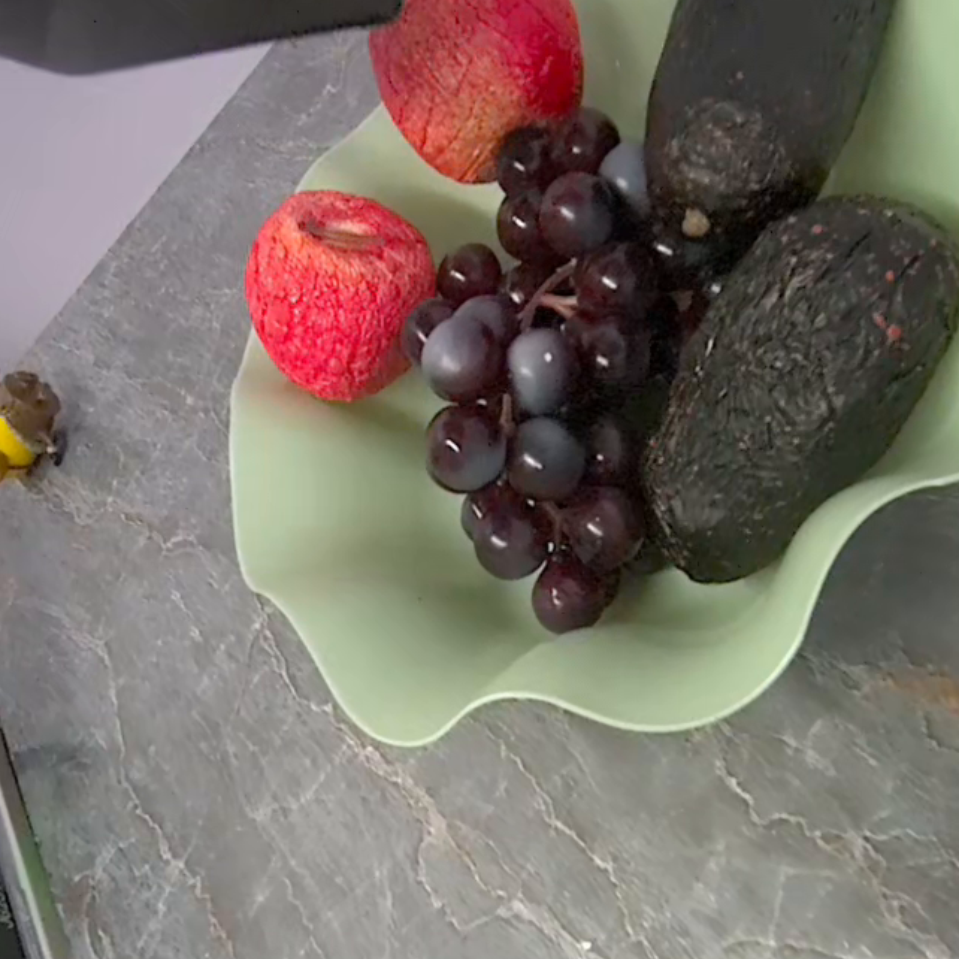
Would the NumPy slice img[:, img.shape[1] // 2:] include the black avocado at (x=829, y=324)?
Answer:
yes
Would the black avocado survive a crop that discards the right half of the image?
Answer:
no
